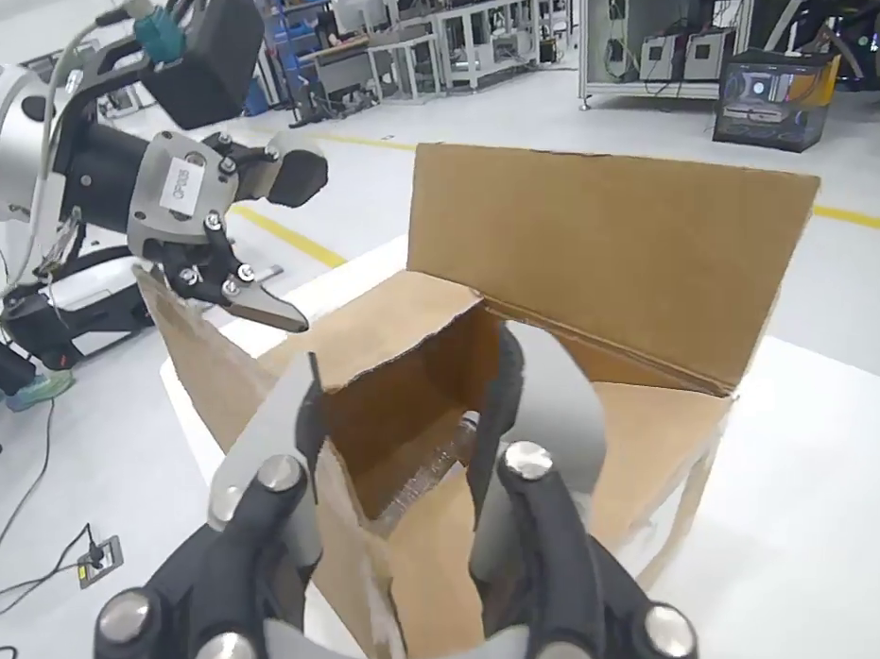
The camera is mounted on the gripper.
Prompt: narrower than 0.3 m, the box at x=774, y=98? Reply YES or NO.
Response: NO

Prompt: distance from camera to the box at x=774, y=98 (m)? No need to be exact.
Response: Looks like 2.1 m.

